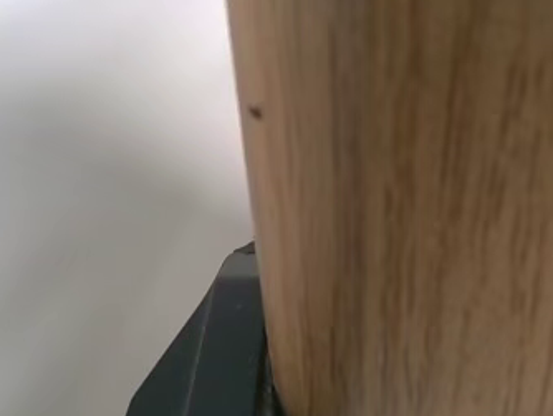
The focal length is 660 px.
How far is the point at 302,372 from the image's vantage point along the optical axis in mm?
59

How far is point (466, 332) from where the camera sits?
0.174 feet

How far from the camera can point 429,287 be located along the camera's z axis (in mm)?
52

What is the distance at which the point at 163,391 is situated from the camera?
0.208 ft

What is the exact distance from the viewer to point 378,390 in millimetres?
56

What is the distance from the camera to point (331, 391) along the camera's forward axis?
0.190 feet

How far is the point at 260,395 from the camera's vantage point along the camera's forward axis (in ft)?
0.206

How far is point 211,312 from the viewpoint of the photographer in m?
0.071

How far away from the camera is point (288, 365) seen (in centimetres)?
6.0
